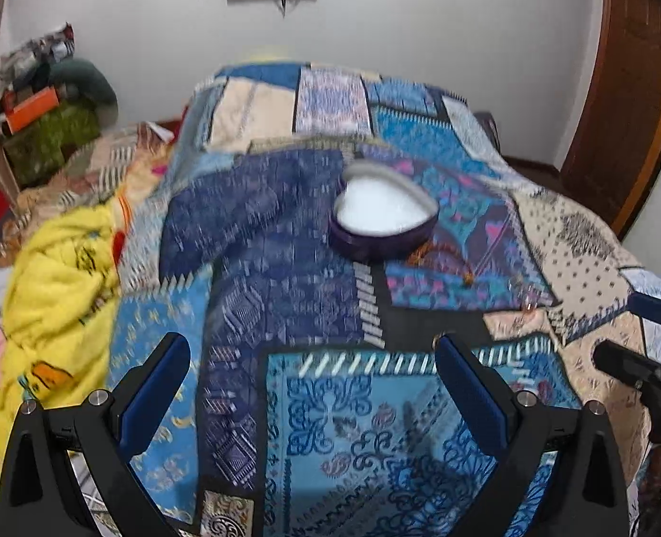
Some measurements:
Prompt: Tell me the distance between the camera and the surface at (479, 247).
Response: The z-distance from the camera to the surface at (479, 247) is 10.8 inches.

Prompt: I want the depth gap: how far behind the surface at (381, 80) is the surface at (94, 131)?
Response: The additional distance from the camera to the surface at (94, 131), beyond the surface at (381, 80), is 15.2 inches.

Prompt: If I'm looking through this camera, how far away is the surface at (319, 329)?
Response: The scene depth at the surface at (319, 329) is 7.7 inches.

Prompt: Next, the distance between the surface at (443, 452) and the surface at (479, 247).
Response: The surface at (479, 247) lies at a distance from the surface at (443, 452) of about 8.1 inches.

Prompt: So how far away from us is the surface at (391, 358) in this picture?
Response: The photo places the surface at (391, 358) at a depth of 7.3 inches.

